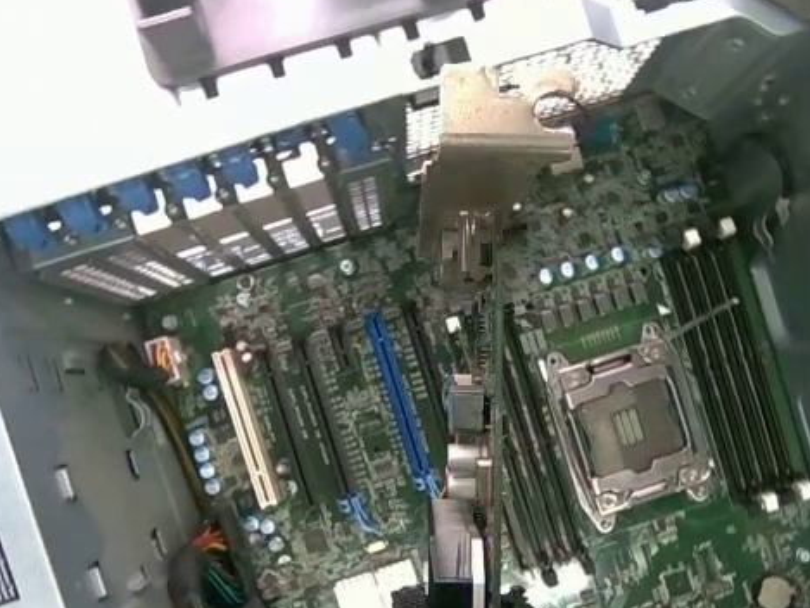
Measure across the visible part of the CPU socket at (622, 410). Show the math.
Real size: about 8.3 cm
Endpoints: (605, 355), (651, 500)
Size in the image = sqrt((651 - 605)^2 + (500 - 355)^2) = 152 px
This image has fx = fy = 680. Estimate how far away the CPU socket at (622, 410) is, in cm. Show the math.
Distance from the camera = focal length * real size / size in the image = 680 * 8.3 / 152 = 37.1 cm
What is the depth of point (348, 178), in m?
0.269
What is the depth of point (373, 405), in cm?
37.0
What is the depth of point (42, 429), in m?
0.245
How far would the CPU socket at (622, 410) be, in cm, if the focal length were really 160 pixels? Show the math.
Distance from the camera = focal length * real size / size in the image = 160 * 8.3 / 152 = 8.7 cm
